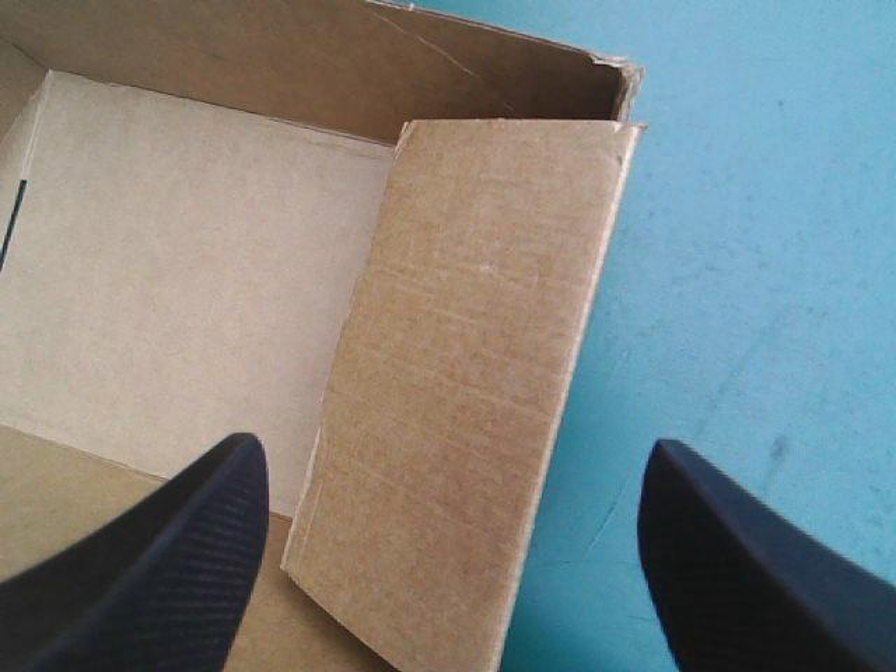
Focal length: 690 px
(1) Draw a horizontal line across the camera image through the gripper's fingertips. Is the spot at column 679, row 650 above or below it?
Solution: Below.
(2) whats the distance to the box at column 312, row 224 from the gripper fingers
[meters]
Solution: 0.220 m.
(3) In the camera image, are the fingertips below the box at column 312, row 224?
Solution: Yes.
